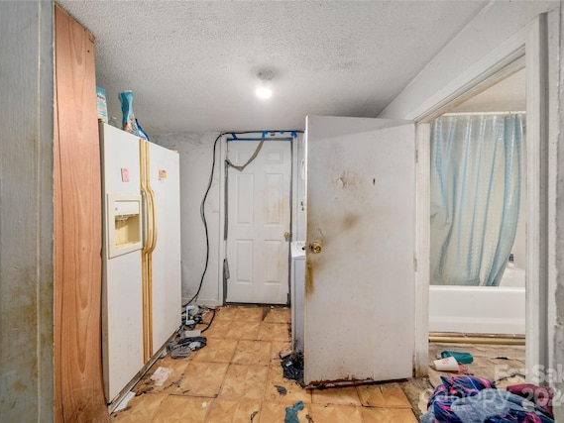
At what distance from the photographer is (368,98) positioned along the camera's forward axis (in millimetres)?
2174

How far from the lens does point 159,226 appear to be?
2.06 meters

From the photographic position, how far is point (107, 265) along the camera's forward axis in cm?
145

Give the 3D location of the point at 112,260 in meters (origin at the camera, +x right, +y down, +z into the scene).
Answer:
(-1.07, 0.31, 1.50)

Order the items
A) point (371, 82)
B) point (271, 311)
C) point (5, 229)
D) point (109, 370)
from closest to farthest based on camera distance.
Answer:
point (5, 229) < point (109, 370) < point (371, 82) < point (271, 311)

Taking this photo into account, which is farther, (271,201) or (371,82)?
(271,201)

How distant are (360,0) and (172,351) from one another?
280 cm

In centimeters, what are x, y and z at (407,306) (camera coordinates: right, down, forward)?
(94, 72, 181)

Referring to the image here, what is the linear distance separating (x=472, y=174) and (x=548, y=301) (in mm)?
1980

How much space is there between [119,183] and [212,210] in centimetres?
165

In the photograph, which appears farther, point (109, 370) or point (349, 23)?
point (109, 370)

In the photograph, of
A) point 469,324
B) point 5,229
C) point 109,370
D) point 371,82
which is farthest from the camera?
point 469,324

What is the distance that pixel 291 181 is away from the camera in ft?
10.3

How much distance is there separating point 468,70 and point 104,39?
1.97m

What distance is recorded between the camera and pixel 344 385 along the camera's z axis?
1796mm

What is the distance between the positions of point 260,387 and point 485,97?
3.02 m

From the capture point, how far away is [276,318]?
112 inches

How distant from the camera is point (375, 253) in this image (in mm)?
1799

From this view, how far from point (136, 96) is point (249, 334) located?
8.16 feet

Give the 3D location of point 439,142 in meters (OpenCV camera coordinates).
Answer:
(1.58, -0.70, 2.43)

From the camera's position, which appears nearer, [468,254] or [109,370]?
[109,370]

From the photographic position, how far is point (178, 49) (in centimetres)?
142

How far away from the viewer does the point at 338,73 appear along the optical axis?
68.2 inches
